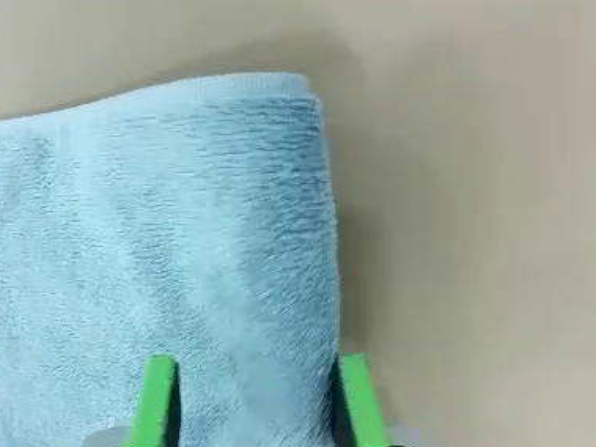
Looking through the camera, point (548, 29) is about 166 mm away.
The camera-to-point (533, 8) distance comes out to 166 mm.
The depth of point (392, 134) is 175 mm.
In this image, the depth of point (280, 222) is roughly 151 mm.
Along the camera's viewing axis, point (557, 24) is 165 mm out.
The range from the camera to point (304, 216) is 151 mm.
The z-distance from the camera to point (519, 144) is 170 mm.
